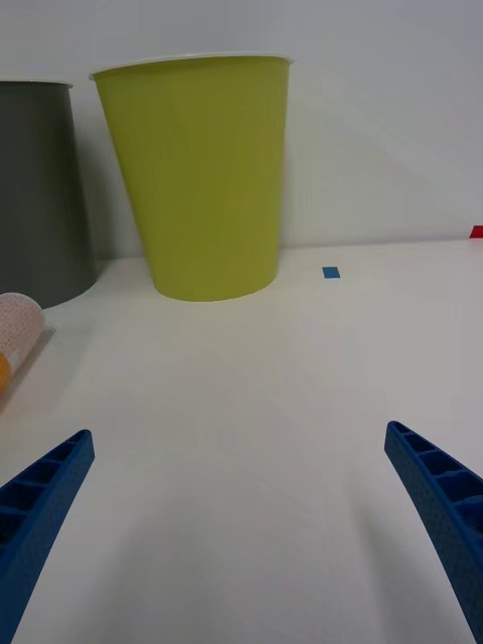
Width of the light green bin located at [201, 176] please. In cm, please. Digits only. 17.2
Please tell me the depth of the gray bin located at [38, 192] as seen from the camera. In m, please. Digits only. 0.405
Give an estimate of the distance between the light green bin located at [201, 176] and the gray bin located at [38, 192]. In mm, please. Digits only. 176
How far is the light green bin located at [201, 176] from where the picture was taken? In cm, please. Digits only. 37.1
